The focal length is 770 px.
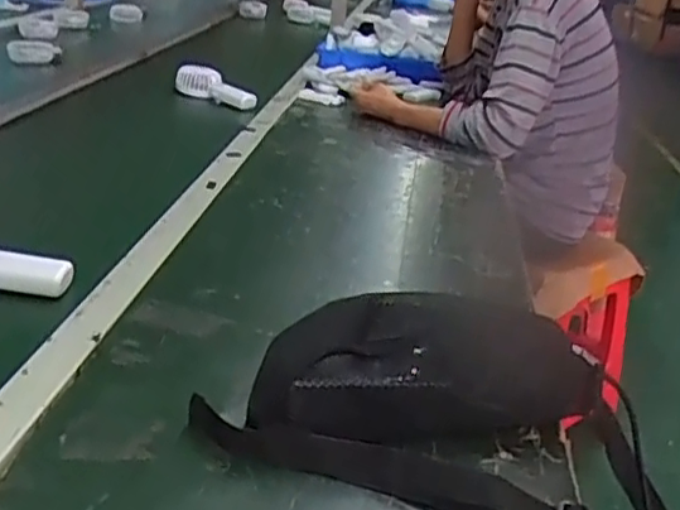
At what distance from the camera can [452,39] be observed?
157.9 centimetres

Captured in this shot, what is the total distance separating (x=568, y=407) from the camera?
604 mm

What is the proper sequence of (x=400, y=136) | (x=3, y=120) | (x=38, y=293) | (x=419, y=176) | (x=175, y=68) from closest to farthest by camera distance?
(x=38, y=293) < (x=419, y=176) < (x=400, y=136) < (x=175, y=68) < (x=3, y=120)

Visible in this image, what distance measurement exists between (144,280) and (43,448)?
0.244 m

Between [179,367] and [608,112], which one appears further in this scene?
[608,112]

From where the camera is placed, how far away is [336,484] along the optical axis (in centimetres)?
54.2

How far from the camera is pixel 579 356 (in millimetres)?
611

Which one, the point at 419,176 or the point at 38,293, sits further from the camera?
the point at 419,176

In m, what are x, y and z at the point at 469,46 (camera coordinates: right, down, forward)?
(0.265, -0.425, 1.553)

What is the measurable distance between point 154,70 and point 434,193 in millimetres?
723

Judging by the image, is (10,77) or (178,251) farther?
(10,77)

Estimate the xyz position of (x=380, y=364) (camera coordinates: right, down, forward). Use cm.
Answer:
(3.0, 8.1, 57.3)

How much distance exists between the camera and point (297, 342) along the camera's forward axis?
24.01 inches

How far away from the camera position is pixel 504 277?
87.9 centimetres

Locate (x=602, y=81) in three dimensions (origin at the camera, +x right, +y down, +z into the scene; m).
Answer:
(0.477, -0.316, 1.373)

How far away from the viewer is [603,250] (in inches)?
60.38

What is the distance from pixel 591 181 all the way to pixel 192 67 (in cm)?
80.0

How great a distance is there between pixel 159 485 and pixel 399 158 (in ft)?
2.690

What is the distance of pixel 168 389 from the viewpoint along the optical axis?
0.616m

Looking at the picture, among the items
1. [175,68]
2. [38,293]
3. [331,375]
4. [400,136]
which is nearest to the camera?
[331,375]

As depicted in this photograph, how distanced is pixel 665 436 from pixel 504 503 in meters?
1.410

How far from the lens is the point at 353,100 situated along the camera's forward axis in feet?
4.822

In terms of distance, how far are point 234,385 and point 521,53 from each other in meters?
0.909
